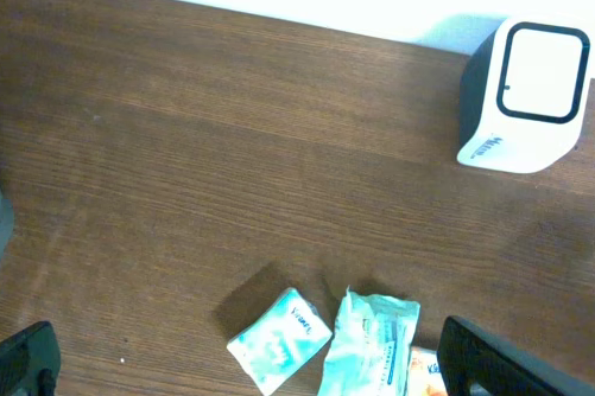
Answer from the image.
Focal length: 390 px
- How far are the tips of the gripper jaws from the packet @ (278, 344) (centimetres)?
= 23.7
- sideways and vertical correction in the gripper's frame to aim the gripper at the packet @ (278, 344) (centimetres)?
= 2.3 to the right, then 17.0 down
